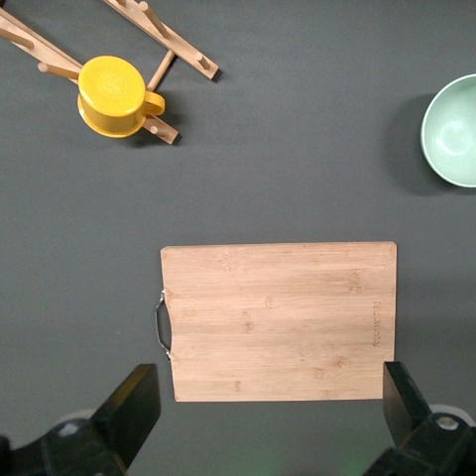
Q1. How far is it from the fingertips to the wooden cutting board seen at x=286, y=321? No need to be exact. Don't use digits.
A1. forty centimetres

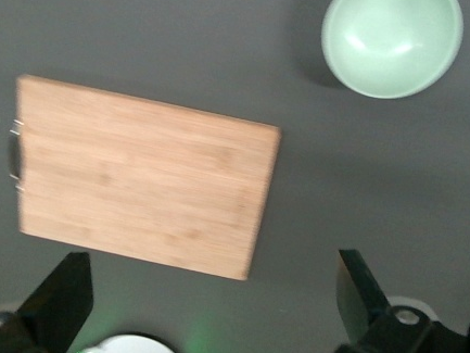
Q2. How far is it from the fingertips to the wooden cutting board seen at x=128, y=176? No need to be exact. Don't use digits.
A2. forty-two centimetres

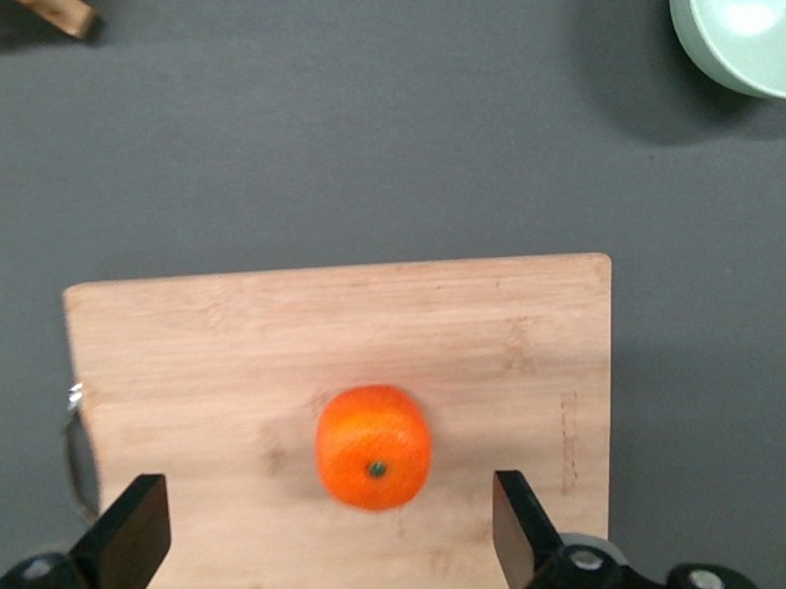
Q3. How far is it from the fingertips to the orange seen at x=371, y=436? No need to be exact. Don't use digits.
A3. thirteen centimetres

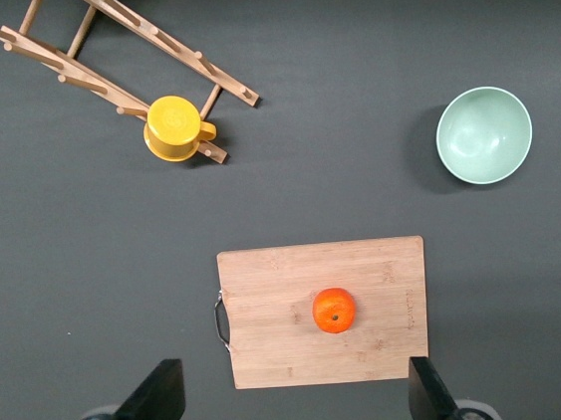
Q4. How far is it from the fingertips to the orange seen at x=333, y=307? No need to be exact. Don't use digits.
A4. forty-one centimetres

